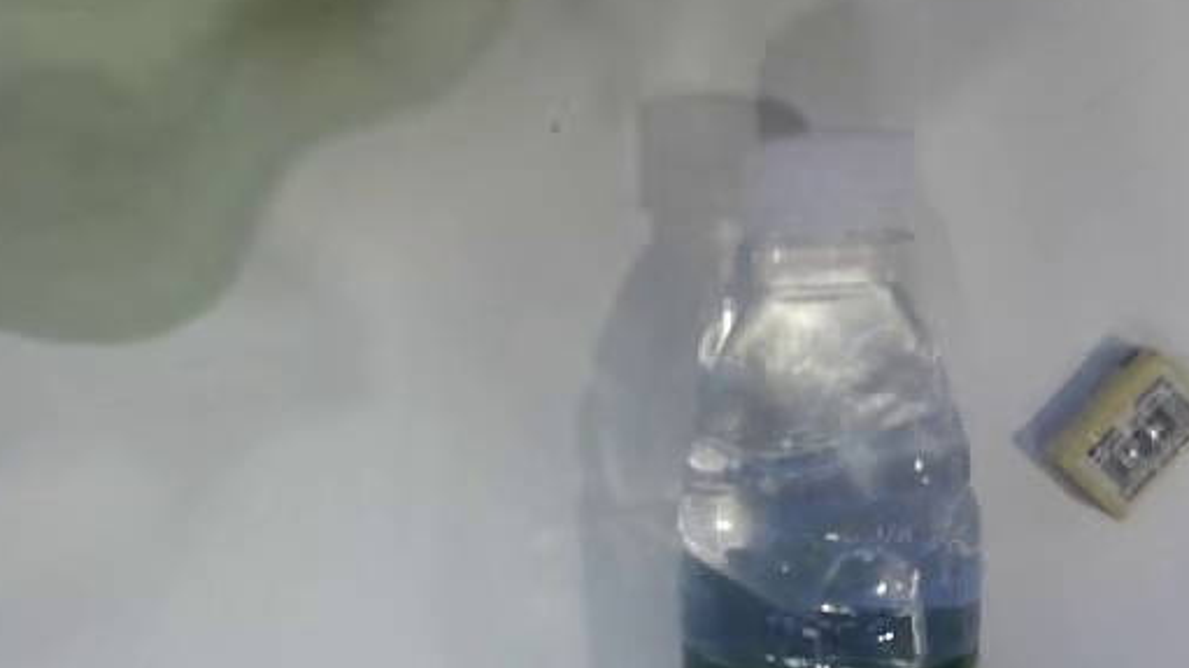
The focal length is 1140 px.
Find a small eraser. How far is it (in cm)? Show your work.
Position in the image: (1127, 429)
Edges: (1079, 490), (1187, 371)
Apparent size = sqrt((1187 - 1079)**2 + (490 - 371)**2) = 161 px
Real size ~ 3.3 cm
Distance = focal length * real size / apparent size = 1140 * 3.3 / 161 = 23.4 cm
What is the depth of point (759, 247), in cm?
21.2
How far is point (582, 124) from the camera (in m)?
0.24
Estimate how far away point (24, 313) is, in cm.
24.1
